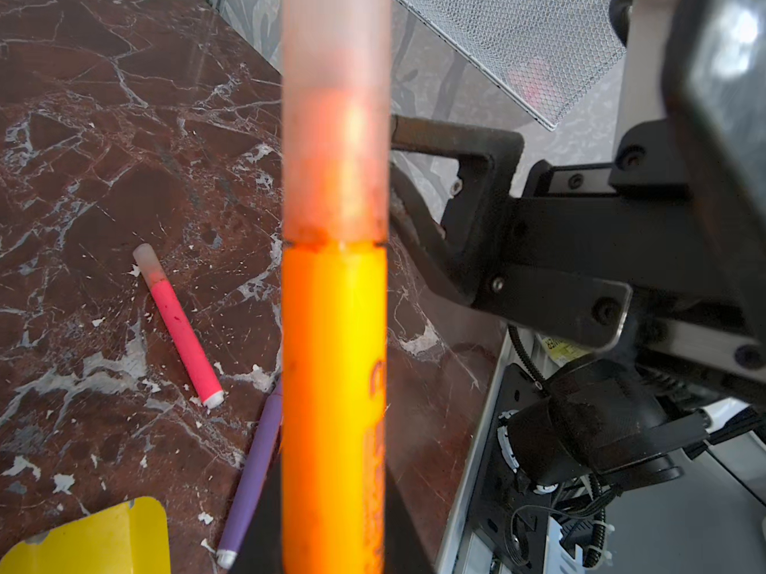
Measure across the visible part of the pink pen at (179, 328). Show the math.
Actual size ~ 13.5 cm
Edge pixels: (139, 246), (217, 406)
Apparent size = sqrt((217 - 139)**2 + (406 - 246)**2) = 178 px
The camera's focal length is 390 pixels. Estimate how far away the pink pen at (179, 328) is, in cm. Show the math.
Distance = focal length * actual size / apparent size = 390 * 13.5 / 178 = 29.6 cm
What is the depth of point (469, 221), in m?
0.150
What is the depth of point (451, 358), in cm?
43.0
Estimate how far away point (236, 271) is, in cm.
35.9
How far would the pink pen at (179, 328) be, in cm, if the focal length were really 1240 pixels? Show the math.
Distance = focal length * actual size / apparent size = 1240 * 13.5 / 178 = 94.0 cm
